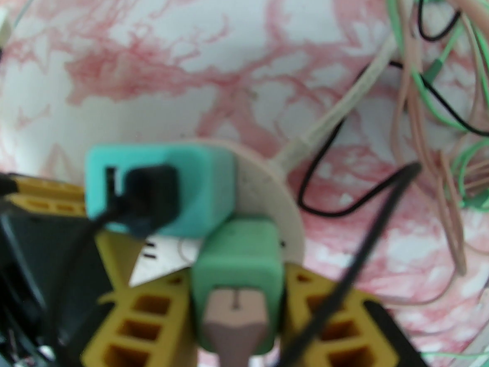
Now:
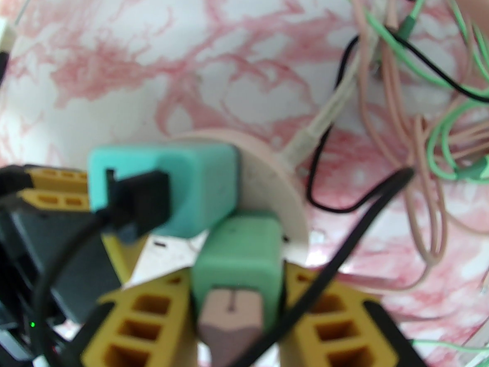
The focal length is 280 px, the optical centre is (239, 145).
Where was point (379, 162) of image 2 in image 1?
[410, 191]
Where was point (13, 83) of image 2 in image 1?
[14, 67]
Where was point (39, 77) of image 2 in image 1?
[49, 66]
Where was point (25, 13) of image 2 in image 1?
out of view
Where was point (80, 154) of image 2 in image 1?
hidden
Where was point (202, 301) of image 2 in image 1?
on the gripper
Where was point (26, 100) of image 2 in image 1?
[29, 89]
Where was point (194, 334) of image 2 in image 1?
on the gripper
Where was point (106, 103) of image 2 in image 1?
[135, 106]
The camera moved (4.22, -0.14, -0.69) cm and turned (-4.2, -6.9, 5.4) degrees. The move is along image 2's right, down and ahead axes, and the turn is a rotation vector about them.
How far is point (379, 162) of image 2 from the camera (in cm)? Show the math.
In image 1: (410, 191)
Lens distortion: too large to triangulate
Depth ≈ 12.6 cm
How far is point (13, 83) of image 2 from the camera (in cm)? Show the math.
In image 1: (14, 67)
Lens distortion: too large to triangulate
Depth ≈ 19.2 cm
